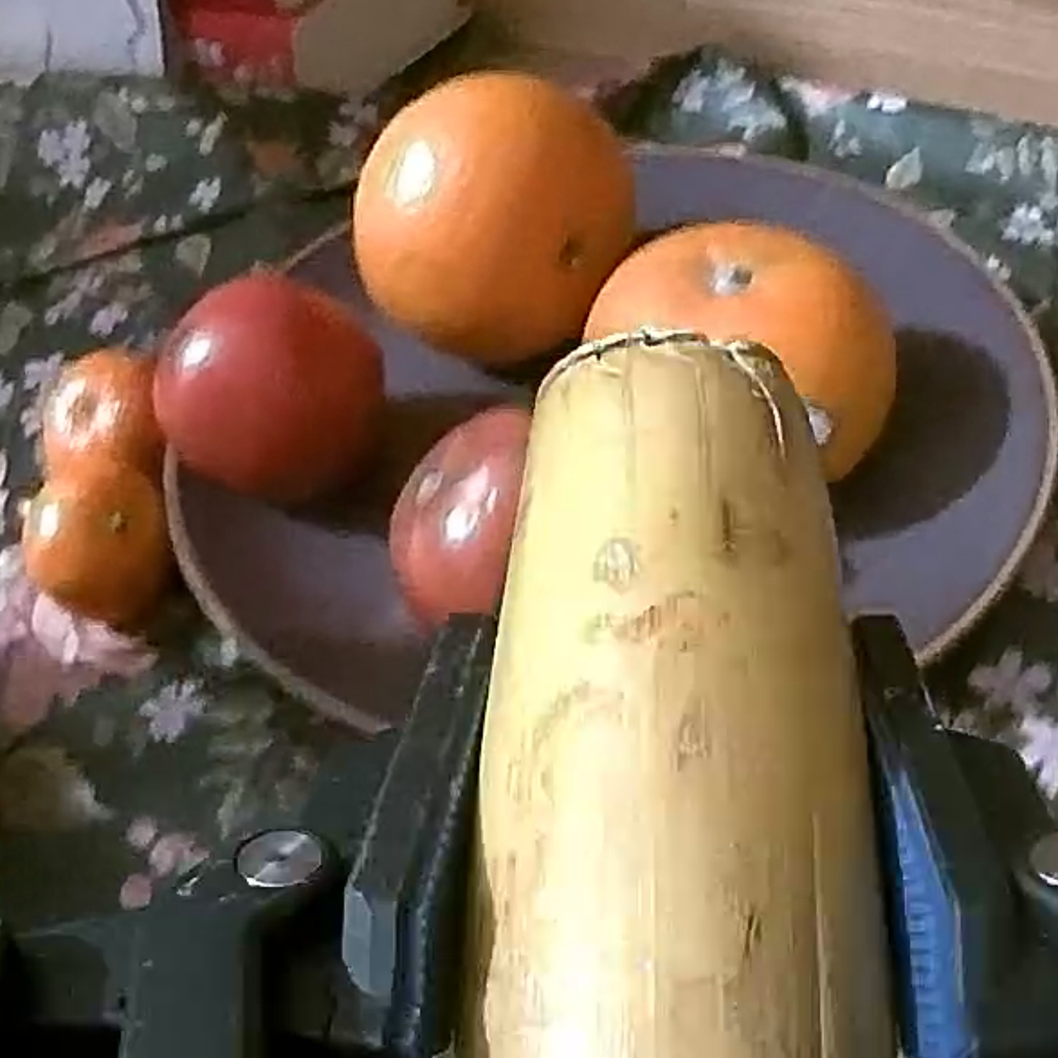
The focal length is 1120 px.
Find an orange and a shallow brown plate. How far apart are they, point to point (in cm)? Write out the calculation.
Orange: at (498, 190), depth ~ 23.1 cm
Shallow brown plate: at (939, 516), depth ~ 22.0 cm
Gap in the image plane ~ 11.3 cm
Depth gap = 23.1 - 22.0 = 1.1 cm
Straight-line distance = sqrt(gap in the image plane**2 + depth gap**2) = sqrt(11.3**2 + 1.1**2) = 11.4 cm
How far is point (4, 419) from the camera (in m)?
0.27
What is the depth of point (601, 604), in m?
0.09
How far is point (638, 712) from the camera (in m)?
0.09
